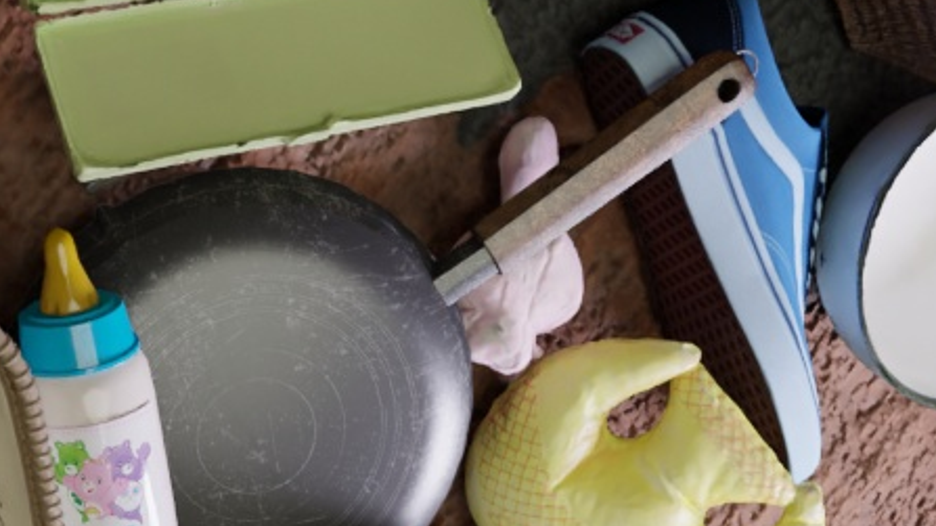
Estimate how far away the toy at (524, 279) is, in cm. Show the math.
Edge pixels: (552, 121), (485, 369)
Actual size ≈ 11.1 cm
Size in pixels = √((552 − 485)² + (369 − 121)²) = 257 px
Focal length ≈ 1920 px
Distance from the camera = focal length × actual size ÷ size in pixels = 1920 × 11.1 ÷ 257 = 82.9 cm
